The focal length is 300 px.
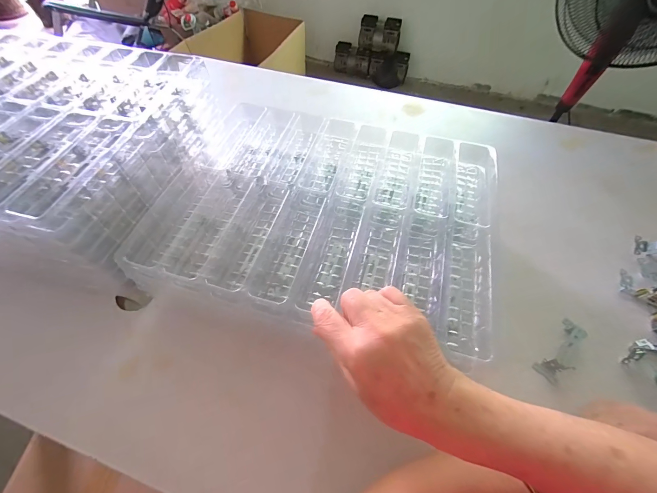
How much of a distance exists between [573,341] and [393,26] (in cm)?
240.3

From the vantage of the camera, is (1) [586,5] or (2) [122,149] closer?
(2) [122,149]

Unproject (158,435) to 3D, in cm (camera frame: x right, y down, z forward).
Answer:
(-21.1, 23.3, 36.5)

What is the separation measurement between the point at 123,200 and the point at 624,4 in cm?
112.3

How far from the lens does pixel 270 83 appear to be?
801mm

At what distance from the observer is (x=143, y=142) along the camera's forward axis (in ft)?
1.314

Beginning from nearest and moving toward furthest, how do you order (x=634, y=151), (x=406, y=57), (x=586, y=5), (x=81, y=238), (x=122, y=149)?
(x=81, y=238) → (x=122, y=149) → (x=634, y=151) → (x=586, y=5) → (x=406, y=57)

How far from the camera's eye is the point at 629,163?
0.633 metres

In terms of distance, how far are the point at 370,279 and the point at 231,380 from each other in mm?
233

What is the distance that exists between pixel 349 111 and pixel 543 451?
0.740m

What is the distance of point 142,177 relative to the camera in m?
0.401

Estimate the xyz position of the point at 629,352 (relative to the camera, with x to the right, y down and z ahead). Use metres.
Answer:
(0.422, 0.149, 0.413)

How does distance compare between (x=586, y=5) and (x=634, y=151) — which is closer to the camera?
(x=634, y=151)

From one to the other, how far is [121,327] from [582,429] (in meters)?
0.538

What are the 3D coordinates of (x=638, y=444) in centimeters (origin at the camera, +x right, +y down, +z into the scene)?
(23.0, 14.7, 21.9)

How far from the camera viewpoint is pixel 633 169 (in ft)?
2.073

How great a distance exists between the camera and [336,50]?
242.3 centimetres

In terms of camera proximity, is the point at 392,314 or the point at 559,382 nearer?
the point at 392,314

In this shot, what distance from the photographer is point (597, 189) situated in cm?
65.1

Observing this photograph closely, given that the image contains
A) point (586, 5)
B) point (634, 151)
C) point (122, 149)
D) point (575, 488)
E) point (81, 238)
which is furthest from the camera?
point (586, 5)

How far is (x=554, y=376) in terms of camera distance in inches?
15.72

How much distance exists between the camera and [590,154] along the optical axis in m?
0.655

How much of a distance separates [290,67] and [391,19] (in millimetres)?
909
